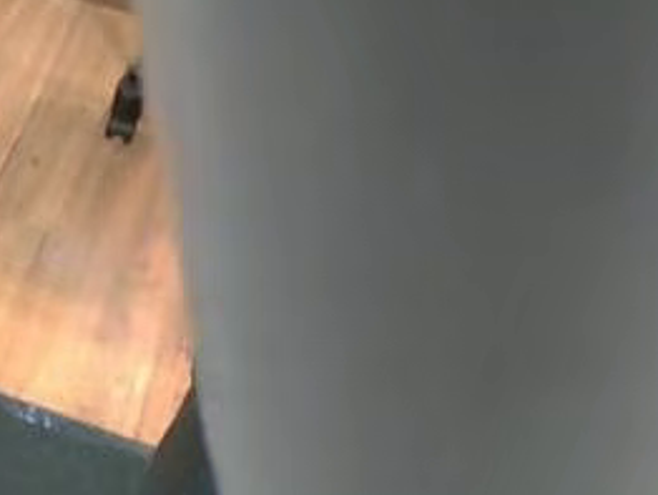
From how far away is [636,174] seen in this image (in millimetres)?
61

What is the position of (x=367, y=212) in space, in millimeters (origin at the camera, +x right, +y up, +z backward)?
(2, 2, -66)

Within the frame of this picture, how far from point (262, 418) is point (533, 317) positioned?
24 millimetres

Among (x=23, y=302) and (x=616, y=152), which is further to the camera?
(x=23, y=302)

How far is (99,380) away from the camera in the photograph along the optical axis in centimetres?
90.1

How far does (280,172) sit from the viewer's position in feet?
0.22

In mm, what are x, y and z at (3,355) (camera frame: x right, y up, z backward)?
(-287, -95, -889)

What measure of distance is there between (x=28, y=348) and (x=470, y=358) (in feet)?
2.90

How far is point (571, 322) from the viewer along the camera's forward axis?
6.5 cm

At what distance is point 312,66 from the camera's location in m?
0.06

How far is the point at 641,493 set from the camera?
7.0 centimetres

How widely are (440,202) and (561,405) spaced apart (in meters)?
0.02

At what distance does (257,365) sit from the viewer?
76mm

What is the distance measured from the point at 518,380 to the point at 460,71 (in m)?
0.02

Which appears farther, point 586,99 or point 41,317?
point 41,317

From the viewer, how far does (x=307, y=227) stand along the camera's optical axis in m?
0.07

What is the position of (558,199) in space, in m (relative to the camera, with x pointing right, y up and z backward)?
(0.014, 0.003, -0.062)

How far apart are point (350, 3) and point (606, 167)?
0.060 ft

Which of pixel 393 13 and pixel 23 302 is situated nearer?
pixel 393 13

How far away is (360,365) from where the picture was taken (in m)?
0.07

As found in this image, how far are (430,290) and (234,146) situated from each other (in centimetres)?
1.6
